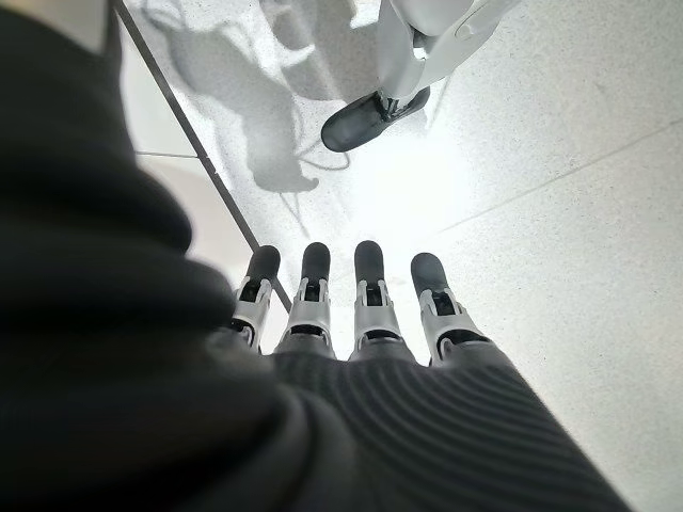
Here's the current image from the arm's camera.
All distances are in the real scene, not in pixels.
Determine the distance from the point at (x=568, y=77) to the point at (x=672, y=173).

8.6 inches

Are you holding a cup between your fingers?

No, there is no cup in the fingers.

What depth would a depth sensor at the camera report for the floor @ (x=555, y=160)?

19.1 inches

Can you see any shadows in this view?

Yes, near the top left

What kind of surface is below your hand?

A pale, speckled tiled floor

